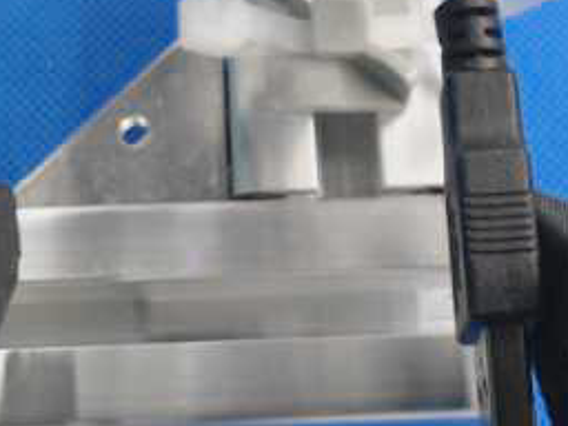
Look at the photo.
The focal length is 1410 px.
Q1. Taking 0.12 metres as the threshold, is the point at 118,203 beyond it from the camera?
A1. Yes

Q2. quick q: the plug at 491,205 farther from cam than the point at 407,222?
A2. No

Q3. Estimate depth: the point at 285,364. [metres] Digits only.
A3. 0.170

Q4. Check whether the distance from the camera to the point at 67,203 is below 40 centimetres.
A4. Yes

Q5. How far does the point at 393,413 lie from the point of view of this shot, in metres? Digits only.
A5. 0.169

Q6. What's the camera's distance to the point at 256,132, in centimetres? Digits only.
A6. 18.0

